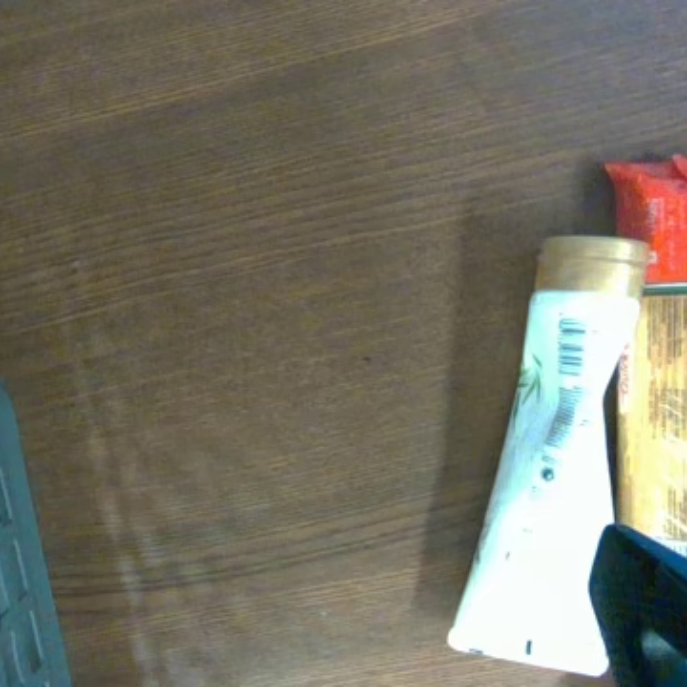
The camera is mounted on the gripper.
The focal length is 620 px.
How far is the tube at 527,623 from the end of the gripper fingers?
1: 26.6 cm
2: 55.9 cm

1

